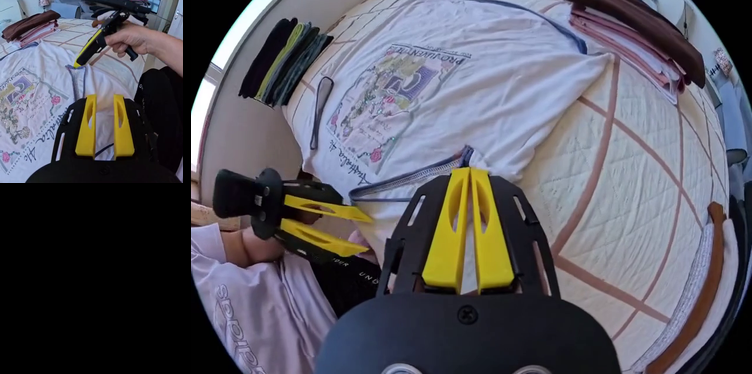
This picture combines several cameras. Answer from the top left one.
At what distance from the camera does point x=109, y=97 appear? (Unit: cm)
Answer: 21.8 cm.
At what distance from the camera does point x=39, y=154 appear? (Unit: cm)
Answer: 12.3 cm.
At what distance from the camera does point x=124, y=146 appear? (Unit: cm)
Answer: 6.1 cm.
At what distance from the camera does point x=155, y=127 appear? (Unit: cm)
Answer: 21.3 cm.
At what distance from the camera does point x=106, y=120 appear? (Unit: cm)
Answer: 19.2 cm.
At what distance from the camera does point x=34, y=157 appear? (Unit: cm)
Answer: 11.8 cm.
